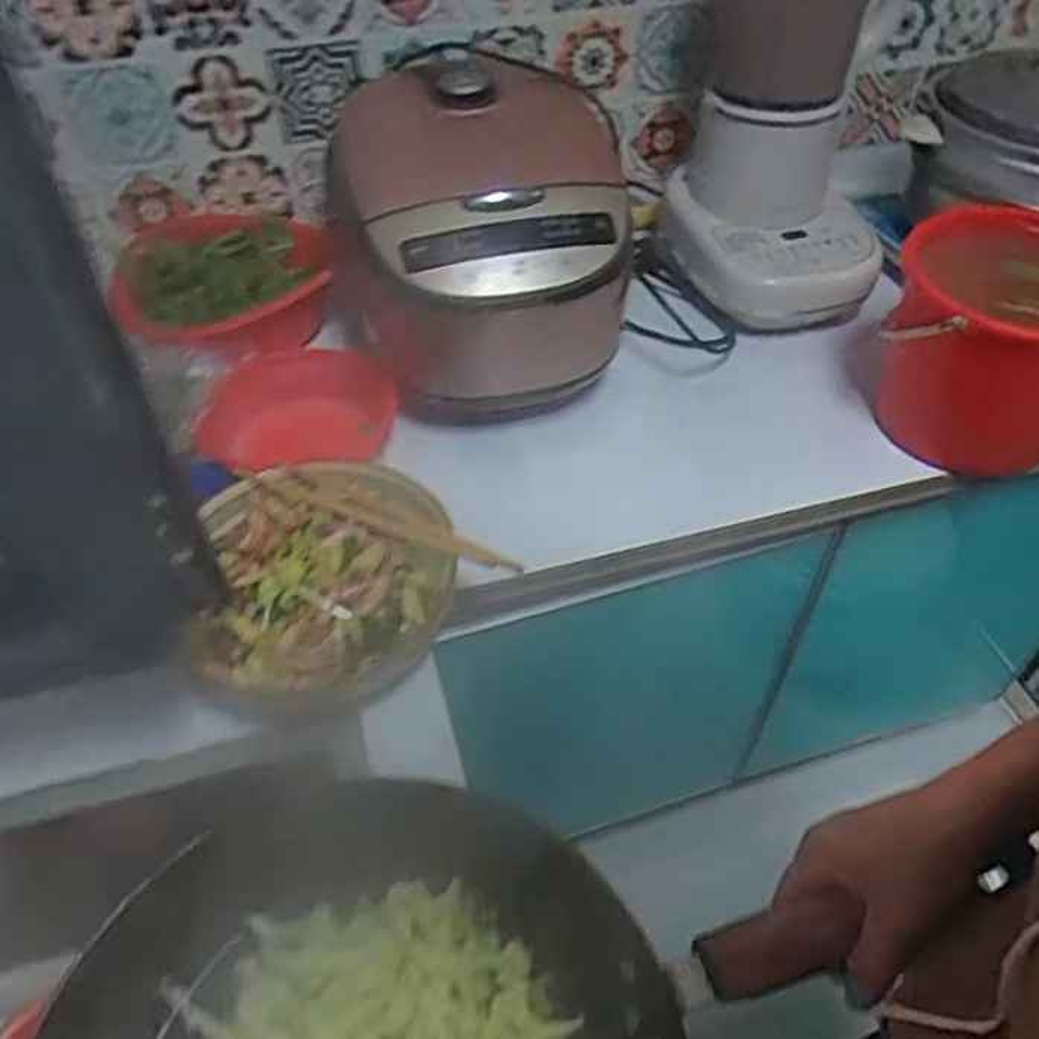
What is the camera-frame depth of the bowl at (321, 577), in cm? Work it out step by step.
Edges: (188, 629), (440, 629)
Actual span across the view ≈ 19.3 cm
Span in pixels = 440 - 188 = 252 px
Focal length ≈ 830 px
Distance = focal length · actual span / span in pixels = 830 · 19.3 / 252 = 63.6 cm
